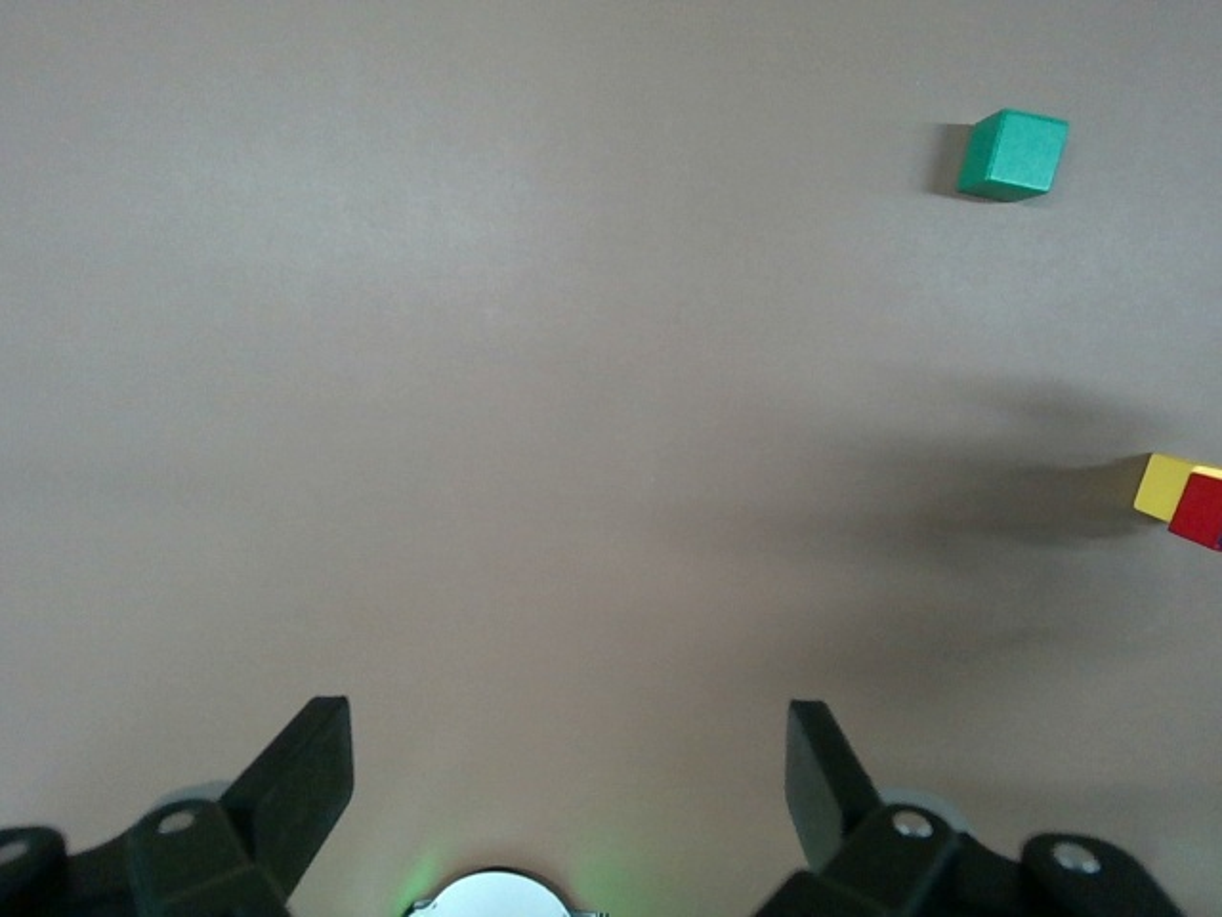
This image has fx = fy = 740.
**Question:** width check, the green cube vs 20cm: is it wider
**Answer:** no

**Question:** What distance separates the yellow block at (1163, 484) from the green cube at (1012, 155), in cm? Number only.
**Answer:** 29.7

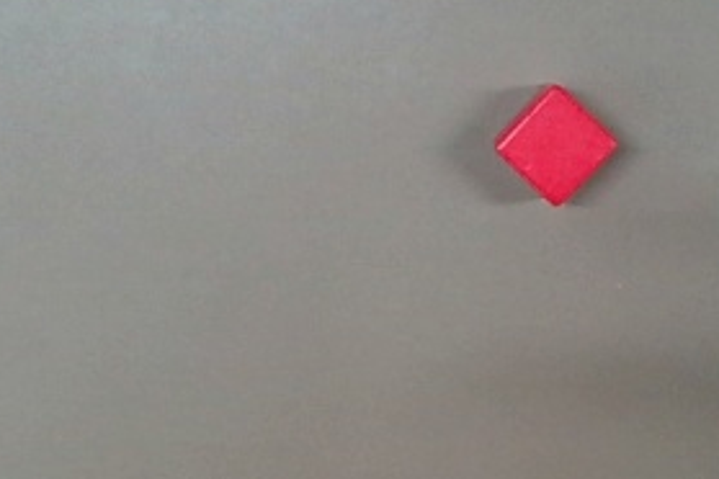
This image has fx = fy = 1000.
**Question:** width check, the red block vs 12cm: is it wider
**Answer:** no

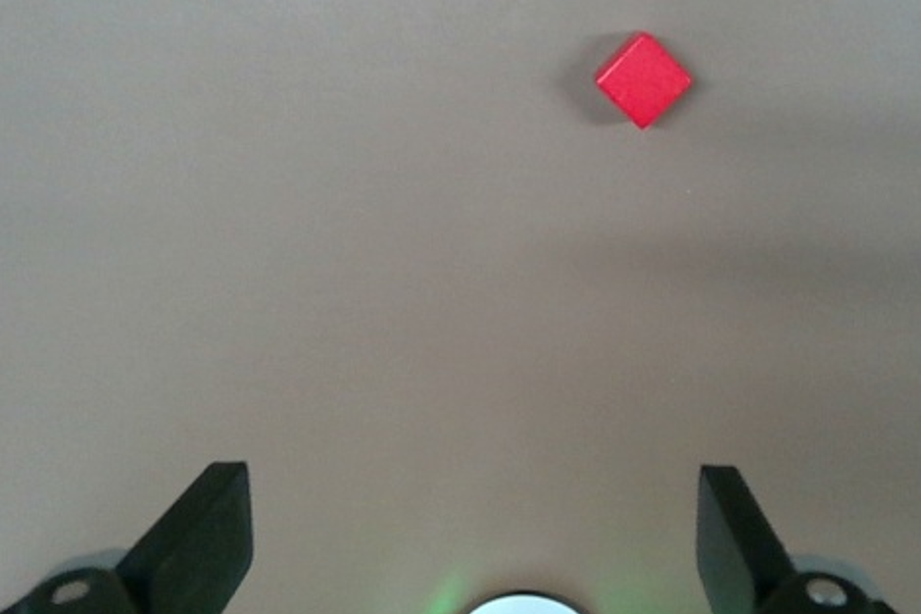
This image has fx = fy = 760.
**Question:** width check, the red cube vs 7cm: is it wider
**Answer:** no

